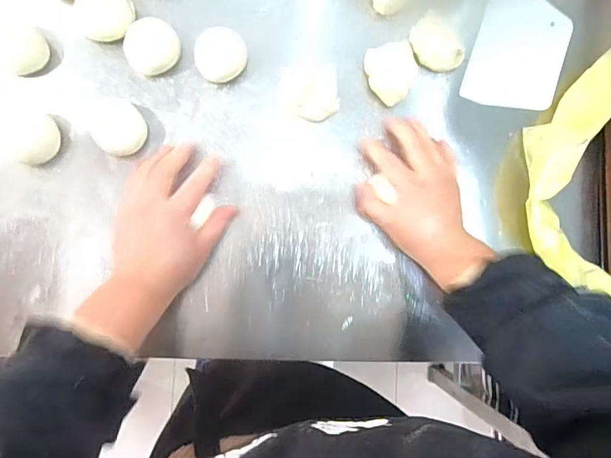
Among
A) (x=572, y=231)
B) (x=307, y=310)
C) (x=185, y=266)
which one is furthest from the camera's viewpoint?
(x=572, y=231)

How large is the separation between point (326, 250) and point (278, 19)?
0.828 ft

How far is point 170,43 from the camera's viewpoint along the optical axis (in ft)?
1.482

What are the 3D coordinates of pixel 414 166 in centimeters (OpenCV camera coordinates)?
(10.8, -6.2, 43.8)

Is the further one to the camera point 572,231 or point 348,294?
point 572,231

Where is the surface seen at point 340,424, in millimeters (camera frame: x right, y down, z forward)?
(20, 114, 261)

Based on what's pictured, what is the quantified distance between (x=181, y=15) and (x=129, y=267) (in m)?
0.264

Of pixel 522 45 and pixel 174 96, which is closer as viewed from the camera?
pixel 174 96

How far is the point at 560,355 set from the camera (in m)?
0.296

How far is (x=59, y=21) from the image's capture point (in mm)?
457

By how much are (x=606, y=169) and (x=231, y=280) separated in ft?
1.424

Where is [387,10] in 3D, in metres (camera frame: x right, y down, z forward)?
(0.090, -0.240, 0.489)

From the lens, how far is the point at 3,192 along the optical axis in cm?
44.7

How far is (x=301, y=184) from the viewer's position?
1.542 ft

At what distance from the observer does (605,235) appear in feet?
1.596

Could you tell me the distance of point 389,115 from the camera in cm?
47.5

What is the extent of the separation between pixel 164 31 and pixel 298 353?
342 millimetres

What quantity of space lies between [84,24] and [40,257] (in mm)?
228

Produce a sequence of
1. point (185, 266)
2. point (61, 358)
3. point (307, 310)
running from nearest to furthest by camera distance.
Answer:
point (61, 358)
point (185, 266)
point (307, 310)

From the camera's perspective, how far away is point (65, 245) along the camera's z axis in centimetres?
45.3

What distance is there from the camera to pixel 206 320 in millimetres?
450

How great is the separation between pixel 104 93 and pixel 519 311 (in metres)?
0.427

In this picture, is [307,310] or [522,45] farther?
[522,45]
